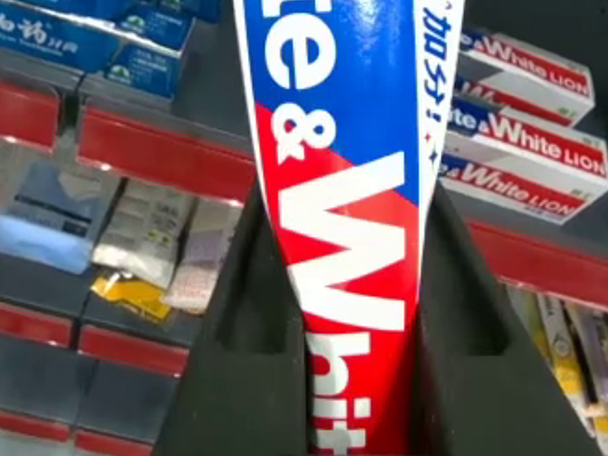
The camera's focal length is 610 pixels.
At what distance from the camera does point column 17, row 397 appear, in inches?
40.3 in.
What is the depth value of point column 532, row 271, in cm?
45.3 cm.
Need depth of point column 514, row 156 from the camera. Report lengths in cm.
40.2 cm.
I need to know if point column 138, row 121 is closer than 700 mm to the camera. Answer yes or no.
Yes.
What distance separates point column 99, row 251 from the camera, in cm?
73.8 cm.
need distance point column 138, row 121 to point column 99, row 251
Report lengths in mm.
391 mm.
